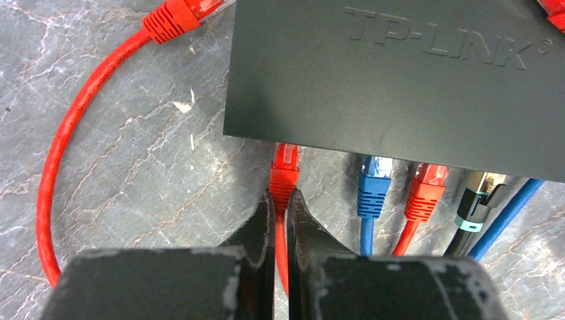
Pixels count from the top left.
> Would the spot at (499,211) be more than 12 centimetres from the camera in this shot?
Yes
> At what distance from the camera does the red plug seen at (285,169) appear (cm)? Just the number.
13.2
> the depth at the spot at (36,233) (cm)? Just the number.
14.3
> The spot at (502,129) is how far from the camera (cm)? Just the number.
12.5
> how far is it the spot at (36,233) to the red plug seen at (285,169)
[cm] Just the number.
12.9
> Tell me: the spot at (460,97) or the spot at (230,214), which is nearer the camera?
spot at (460,97)
> The spot at (385,153): more than 30 centimetres from the lens or not?
No
> the depth at the spot at (379,120) (cm)? Just the number.
12.1
